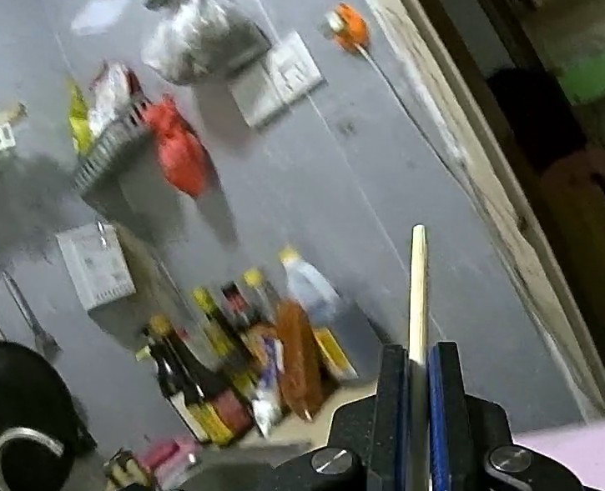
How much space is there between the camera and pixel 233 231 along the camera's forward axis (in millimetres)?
985

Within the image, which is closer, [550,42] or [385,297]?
[385,297]

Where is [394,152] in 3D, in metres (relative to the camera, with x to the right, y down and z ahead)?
(0.133, -0.136, 0.735)

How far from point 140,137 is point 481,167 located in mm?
642

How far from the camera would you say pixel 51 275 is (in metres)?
0.971

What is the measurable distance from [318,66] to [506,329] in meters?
0.498

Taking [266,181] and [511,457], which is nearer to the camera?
[511,457]

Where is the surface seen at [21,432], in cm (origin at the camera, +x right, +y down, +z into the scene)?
(-43.5, 27.4, 65.0)

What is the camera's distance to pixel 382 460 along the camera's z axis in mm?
84

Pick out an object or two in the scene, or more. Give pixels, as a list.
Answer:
- pale wooden chopstick (418,300)

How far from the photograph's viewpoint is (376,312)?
34.02 inches

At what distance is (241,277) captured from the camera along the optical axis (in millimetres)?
1020

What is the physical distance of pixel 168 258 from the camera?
1141 mm

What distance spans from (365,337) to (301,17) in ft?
1.690

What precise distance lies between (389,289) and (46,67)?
963 mm

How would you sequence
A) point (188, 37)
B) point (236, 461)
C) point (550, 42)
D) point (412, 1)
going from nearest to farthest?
point (412, 1), point (188, 37), point (236, 461), point (550, 42)

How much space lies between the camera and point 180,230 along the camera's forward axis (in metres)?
1.077

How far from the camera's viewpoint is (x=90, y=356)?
3.185ft
